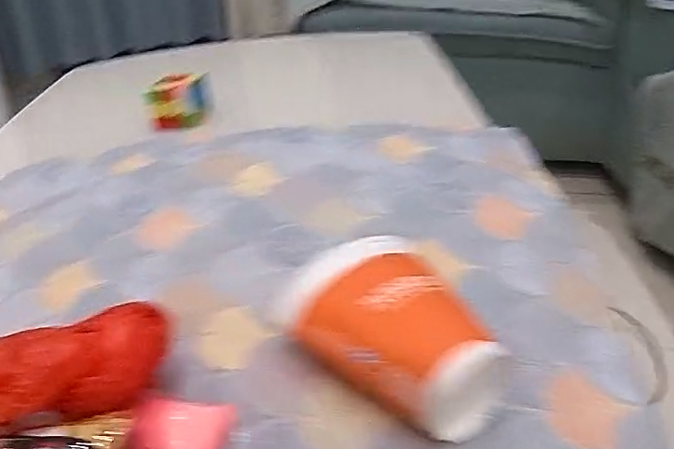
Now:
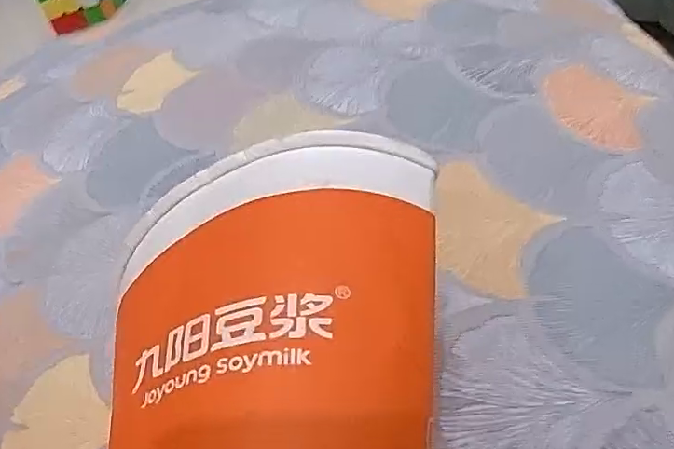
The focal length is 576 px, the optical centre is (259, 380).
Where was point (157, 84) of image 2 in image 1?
[259, 181]
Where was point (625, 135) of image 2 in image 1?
[517, 232]
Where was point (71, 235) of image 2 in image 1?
[221, 254]
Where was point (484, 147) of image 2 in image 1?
[443, 235]
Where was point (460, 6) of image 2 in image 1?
[439, 157]
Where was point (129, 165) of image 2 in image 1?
[251, 224]
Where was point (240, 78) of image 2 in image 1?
[311, 186]
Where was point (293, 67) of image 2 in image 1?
[342, 184]
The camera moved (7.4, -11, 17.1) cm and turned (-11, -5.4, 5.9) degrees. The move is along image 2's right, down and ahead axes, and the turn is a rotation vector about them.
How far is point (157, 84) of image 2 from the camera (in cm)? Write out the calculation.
Match in image 1: (259, 181)
Lens distortion: too large to triangulate
Estimated depth ≈ 26.8 cm
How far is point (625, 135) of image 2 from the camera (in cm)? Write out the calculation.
Match in image 1: (517, 232)
Lens distortion: too large to triangulate
Estimated depth ≈ 17.2 cm
